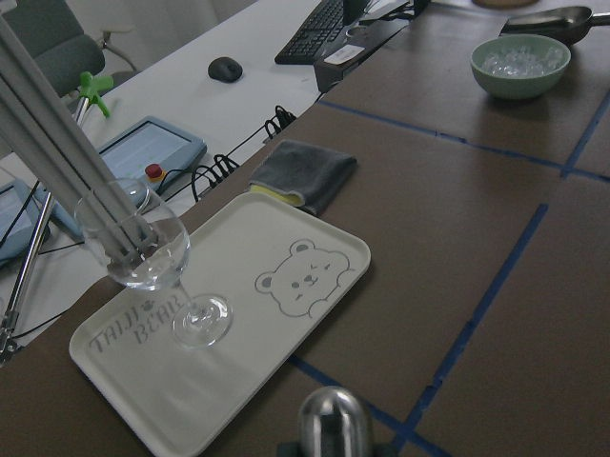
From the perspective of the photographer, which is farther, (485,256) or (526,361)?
(485,256)

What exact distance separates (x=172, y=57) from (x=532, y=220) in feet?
3.505

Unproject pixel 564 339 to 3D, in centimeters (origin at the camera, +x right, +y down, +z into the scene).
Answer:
(23.8, 10.0, 40.6)

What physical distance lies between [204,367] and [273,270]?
0.431 ft

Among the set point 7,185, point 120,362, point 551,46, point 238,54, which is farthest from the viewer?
point 238,54

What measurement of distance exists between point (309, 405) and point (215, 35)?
1.299 metres

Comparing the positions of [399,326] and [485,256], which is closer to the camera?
[399,326]

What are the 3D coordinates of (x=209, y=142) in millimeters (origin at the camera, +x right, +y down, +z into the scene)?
(-196, -181, 901)

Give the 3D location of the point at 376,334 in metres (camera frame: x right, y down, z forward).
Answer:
(0.070, 0.104, 0.443)

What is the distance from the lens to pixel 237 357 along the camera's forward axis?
17.81 inches

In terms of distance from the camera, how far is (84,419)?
1.440 feet

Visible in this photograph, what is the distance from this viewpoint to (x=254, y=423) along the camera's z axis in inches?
15.97

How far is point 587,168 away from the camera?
539 millimetres

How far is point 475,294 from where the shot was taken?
453 mm

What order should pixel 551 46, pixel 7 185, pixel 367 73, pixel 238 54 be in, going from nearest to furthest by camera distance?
1. pixel 551 46
2. pixel 367 73
3. pixel 7 185
4. pixel 238 54

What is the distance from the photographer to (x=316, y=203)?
57.7 centimetres

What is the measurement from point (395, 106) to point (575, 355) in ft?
1.467

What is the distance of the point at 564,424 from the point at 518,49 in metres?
0.554

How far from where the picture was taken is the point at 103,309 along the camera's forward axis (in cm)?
52.5

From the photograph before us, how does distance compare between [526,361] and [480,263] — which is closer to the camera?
[526,361]

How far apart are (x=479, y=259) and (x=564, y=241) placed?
92mm

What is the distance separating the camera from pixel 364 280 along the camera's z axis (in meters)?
0.489

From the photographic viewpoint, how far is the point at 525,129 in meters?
0.607
